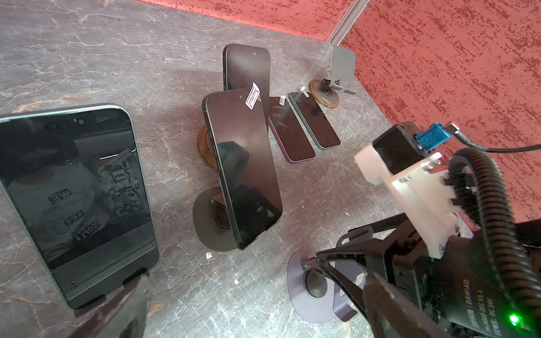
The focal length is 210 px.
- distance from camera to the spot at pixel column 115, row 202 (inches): 6
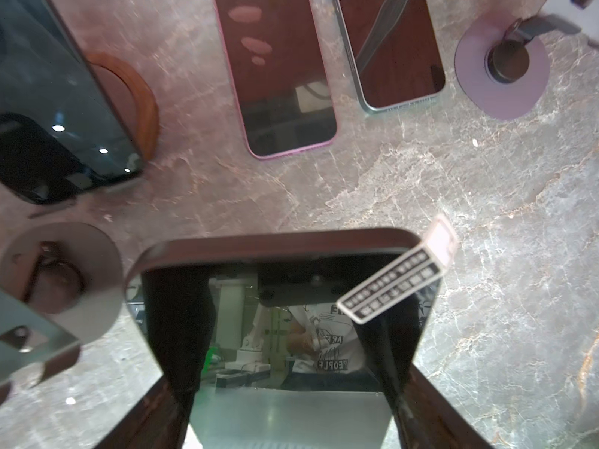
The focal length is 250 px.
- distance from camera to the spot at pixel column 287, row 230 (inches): 8
